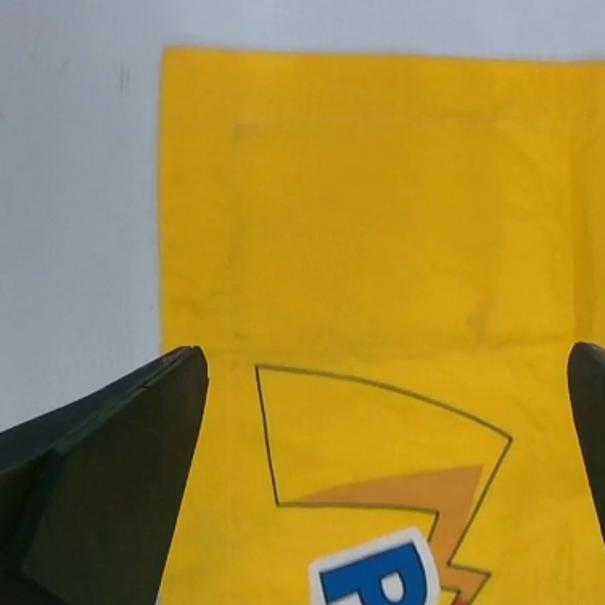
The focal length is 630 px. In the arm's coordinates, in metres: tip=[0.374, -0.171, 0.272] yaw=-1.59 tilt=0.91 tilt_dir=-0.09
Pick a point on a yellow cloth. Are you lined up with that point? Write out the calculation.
Yellow cloth: pixel (396, 234)
Spot straight below the gripper: (354, 324)
Gap right in the image ≈ 0.027 m
Gap up in the image ≈ 0.058 m
Image right, in the arm's axes = (cos(yaw), sin(yaw)) = (cos(-1.59), sin(-1.59)) = (-0.019, -1.000)
Image up, in the arm's axes = (-sin(yaw), cos(yaw)) = (1.000, -0.019)
Move = gap right * image right + gap up * image up = 0.027 * (-0.019, -1.000) + 0.058 * (1.000, -0.019) = (0.057, -0.028) m
Goal = tip + move = (0.374, -0.171) + (0.057, -0.028) = (0.431, -0.199) m
Length of the move = sqrt(0.057^2 + (-0.028)^2) = 0.064 m
Lined up (within 0.02 m)? 0.064 >= 0.02, so no
